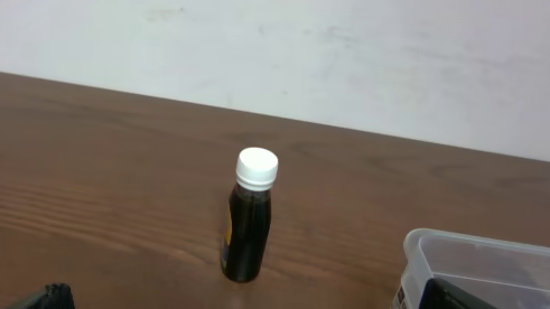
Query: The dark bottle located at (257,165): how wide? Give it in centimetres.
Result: 3.1 centimetres.
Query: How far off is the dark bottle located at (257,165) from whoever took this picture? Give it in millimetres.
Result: 259 millimetres.
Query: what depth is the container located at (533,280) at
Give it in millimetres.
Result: 248 millimetres.
